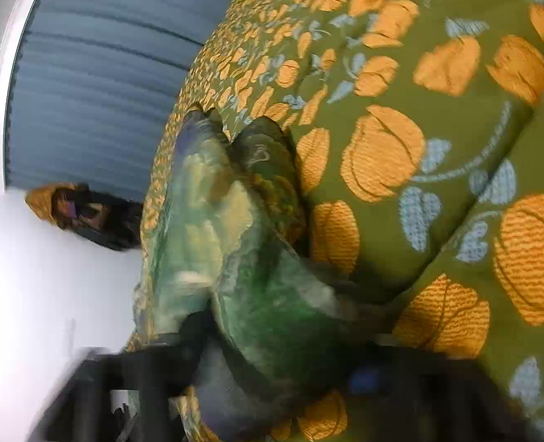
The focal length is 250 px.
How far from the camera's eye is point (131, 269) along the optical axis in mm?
2133

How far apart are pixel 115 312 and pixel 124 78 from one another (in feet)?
6.399

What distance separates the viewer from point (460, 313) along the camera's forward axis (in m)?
0.073

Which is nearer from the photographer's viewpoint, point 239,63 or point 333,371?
point 333,371

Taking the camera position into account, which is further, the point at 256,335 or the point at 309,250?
the point at 309,250

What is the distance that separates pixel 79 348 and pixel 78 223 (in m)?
1.159

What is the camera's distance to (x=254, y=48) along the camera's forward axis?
0.344 m

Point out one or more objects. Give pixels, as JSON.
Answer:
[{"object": "garment", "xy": [238, 251]}, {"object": "white wall", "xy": [10, 268]}]

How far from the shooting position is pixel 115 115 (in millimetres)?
1742

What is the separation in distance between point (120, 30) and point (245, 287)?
229.3 cm

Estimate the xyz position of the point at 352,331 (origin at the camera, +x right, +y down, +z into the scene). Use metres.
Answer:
(0.029, 0.040, 0.081)

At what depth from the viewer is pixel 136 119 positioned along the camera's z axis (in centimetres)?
184.9

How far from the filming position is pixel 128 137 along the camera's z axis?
6.303 feet

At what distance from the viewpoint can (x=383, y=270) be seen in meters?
0.107

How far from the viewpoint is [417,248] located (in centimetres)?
9.5

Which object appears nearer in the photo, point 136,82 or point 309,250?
point 309,250

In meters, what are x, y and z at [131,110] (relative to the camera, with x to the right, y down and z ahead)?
(-1.220, -0.951, 1.782)

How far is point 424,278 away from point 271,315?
0.066 m
